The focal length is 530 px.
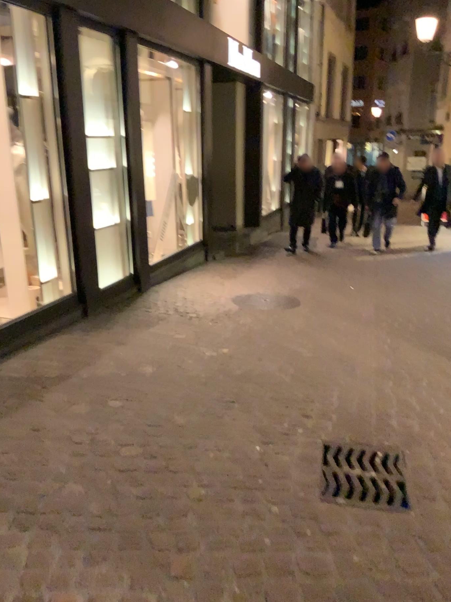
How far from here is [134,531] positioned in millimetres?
1955

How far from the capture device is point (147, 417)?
2.86m

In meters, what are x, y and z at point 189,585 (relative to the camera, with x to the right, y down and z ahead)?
(-0.12, 0.93, 1.71)

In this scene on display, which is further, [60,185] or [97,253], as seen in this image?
[97,253]

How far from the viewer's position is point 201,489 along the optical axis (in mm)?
2232

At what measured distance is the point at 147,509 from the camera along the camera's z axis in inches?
82.1

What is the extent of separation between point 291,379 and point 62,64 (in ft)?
10.0

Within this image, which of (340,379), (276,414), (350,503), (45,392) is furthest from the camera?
(340,379)

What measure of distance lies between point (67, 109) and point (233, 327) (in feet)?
7.37

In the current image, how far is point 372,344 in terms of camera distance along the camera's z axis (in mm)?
4121

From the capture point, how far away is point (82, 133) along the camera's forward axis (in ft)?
14.4

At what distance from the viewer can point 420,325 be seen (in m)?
4.69

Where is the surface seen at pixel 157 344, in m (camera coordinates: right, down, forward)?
(-0.52, 0.33, 3.99)

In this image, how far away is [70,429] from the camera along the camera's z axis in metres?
2.70

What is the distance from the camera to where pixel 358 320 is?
4.77 meters

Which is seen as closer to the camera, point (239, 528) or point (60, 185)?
point (239, 528)

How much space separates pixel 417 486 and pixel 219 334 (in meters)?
2.20

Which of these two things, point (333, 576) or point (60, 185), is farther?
point (60, 185)

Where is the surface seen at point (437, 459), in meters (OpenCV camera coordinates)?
(1.02, 0.76, 2.52)

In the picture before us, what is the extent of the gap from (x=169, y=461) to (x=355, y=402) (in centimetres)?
123

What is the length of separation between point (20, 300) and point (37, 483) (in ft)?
7.27

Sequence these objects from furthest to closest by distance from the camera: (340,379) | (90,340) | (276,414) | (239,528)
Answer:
(90,340)
(340,379)
(276,414)
(239,528)

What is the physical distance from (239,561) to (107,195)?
367 cm
